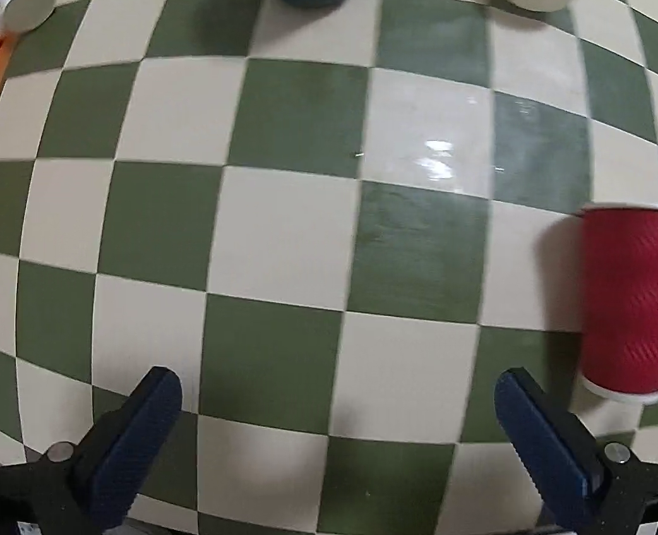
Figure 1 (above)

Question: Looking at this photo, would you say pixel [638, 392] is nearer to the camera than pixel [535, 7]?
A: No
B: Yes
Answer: B

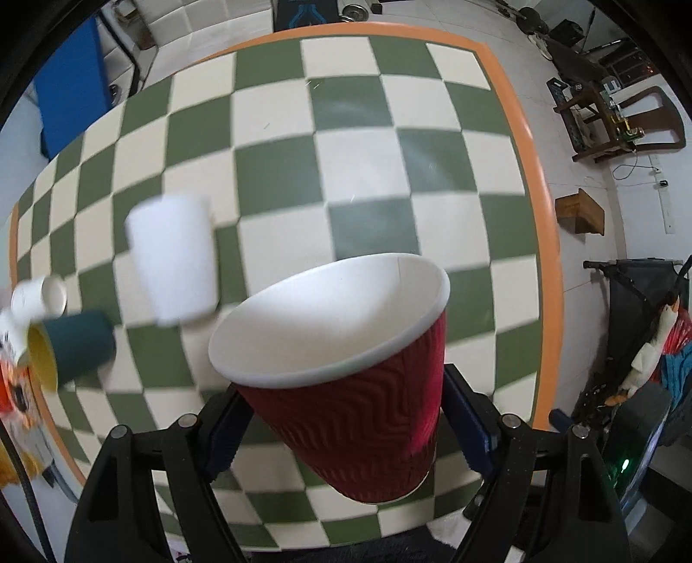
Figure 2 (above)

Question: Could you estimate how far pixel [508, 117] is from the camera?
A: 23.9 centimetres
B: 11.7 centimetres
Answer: A

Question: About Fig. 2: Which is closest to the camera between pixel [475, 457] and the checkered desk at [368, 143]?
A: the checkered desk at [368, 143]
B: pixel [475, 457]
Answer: B

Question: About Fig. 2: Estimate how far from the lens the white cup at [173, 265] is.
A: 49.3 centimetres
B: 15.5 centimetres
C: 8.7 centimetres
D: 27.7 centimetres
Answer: B

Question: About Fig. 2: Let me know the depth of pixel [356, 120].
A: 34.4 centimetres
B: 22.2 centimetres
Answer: B

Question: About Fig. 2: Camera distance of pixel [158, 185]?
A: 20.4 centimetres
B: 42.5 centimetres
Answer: A

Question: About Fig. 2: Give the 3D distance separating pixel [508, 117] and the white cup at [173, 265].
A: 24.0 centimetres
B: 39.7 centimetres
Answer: B

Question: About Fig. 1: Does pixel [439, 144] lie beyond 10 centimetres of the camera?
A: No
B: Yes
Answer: B

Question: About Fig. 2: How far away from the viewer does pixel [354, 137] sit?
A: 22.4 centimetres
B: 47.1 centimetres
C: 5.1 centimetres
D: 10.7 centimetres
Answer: A

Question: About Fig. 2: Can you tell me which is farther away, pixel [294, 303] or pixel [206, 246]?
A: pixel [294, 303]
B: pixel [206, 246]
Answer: B

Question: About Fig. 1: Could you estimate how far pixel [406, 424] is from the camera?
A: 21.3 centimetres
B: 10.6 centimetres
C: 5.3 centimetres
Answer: A

